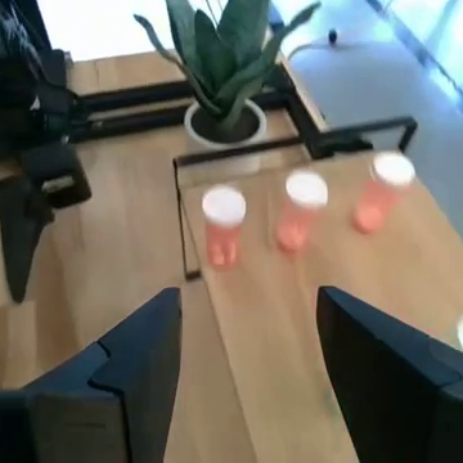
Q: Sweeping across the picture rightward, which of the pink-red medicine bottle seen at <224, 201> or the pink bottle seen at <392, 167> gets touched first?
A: The pink-red medicine bottle
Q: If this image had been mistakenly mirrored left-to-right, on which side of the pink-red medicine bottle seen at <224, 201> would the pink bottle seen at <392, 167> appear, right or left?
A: Left
